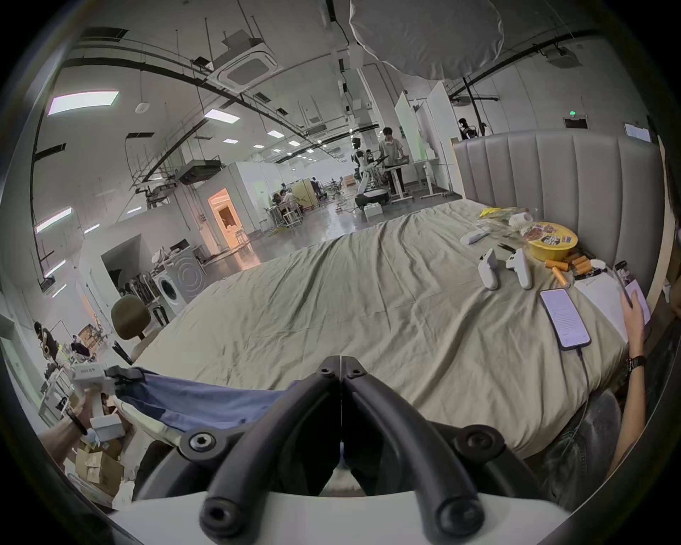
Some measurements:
From the camera, how far is the spot at column 238, row 286 (mm)?
=> Around 1049 mm.
Work out which of the spot at column 244, row 356 and the spot at column 194, row 303 is closer to the camera.
=> The spot at column 244, row 356.
Check if the spot at column 241, row 178 is closer to camera than the spot at column 478, row 291.
=> No
Quick one: depth of the spot at column 273, row 123 (mm)?
=> Approximately 5820 mm.
How far is the spot at column 362, row 277 from me, looking through this camera (mm)?
=> About 650 mm.
What distance separates the spot at column 273, row 123 from the spot at column 478, row 291 (mm)?
=> Just about 8238 mm.
Checking: how far is the spot at column 194, row 303 from the spot at column 238, row 286 (mm)?
=> Just about 434 mm.
